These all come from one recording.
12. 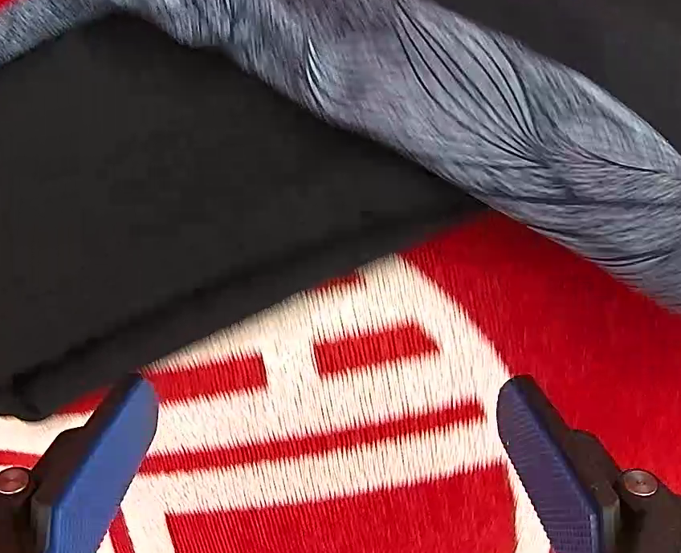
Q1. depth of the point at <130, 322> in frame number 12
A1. About 7.7 inches

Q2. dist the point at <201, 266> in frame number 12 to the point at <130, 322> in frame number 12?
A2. About 1.6 inches

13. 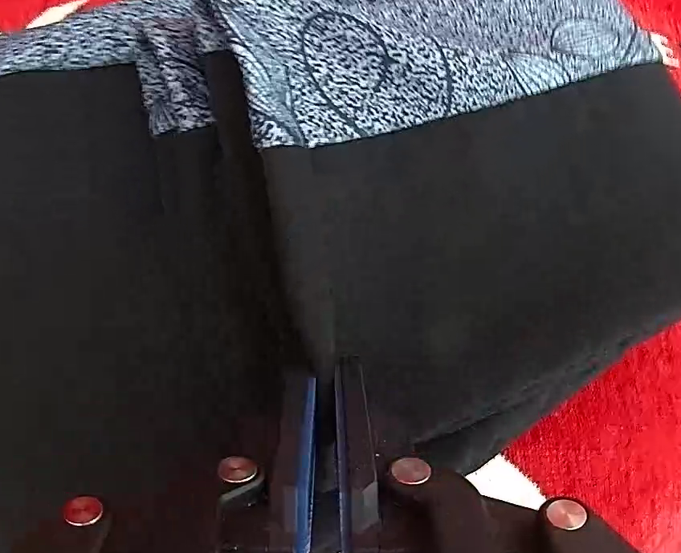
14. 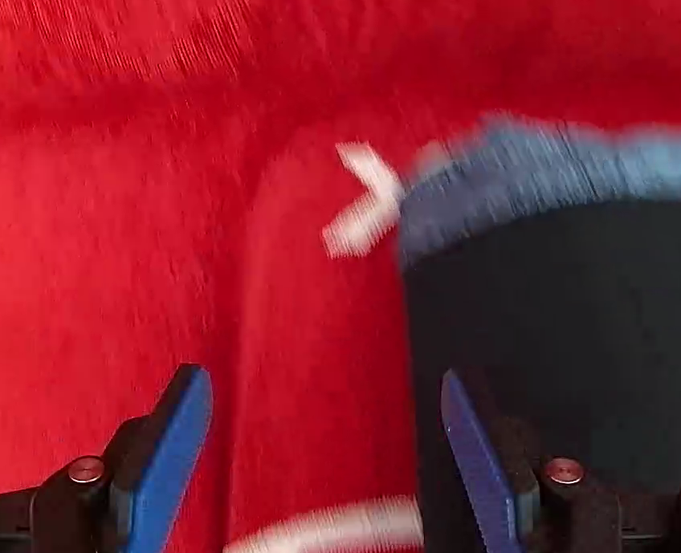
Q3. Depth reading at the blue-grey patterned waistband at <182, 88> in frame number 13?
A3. About 5.3 inches

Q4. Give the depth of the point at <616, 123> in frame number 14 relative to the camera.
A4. About 8.5 inches

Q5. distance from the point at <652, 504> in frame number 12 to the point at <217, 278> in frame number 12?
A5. About 6.5 inches

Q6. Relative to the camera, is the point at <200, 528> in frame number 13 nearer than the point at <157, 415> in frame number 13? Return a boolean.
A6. True

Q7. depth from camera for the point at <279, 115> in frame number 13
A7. About 5.1 inches

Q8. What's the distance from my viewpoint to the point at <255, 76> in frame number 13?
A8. About 5.1 inches

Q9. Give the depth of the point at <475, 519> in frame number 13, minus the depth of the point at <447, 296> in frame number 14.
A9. -3.2 inches

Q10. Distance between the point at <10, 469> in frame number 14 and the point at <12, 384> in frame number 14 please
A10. About 1.6 inches

